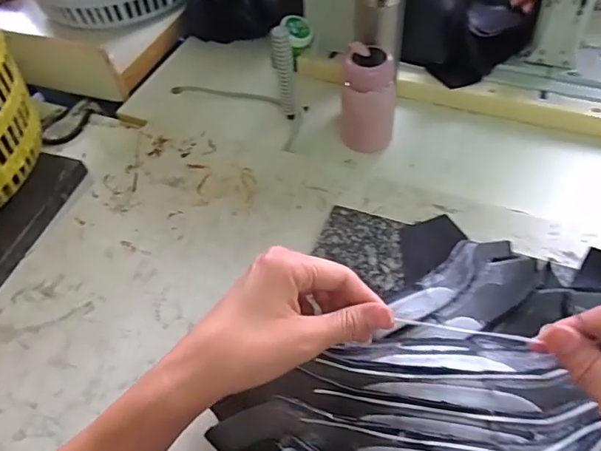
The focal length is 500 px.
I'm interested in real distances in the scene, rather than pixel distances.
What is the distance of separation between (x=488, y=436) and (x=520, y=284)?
0.228 meters

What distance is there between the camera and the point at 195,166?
0.710 meters

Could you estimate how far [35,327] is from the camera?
572mm

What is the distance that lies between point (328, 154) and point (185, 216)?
22.4 centimetres

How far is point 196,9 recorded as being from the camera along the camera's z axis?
88.1cm

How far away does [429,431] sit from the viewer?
1.041 ft

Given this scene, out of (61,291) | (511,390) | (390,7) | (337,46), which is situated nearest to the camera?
(511,390)

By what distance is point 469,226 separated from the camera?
602 mm

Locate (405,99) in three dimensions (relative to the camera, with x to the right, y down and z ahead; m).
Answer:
(0.161, -0.193, 0.759)

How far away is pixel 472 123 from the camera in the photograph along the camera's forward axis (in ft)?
2.457

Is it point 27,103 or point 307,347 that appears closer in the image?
point 307,347

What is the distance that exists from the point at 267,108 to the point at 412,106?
23.2 cm

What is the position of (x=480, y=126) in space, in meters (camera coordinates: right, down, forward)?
(0.272, -0.149, 0.748)

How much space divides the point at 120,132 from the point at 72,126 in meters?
0.088

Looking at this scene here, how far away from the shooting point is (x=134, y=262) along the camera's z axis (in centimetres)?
61.5

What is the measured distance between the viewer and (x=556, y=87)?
748mm

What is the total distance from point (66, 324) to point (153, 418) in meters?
0.364

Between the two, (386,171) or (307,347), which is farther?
(386,171)

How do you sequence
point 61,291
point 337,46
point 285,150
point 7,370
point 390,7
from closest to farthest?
point 7,370, point 61,291, point 390,7, point 285,150, point 337,46

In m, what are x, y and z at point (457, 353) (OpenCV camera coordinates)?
(0.119, 0.097, 0.375)

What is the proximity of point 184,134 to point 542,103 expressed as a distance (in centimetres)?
53.6

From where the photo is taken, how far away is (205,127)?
0.760m

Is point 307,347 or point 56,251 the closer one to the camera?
point 307,347
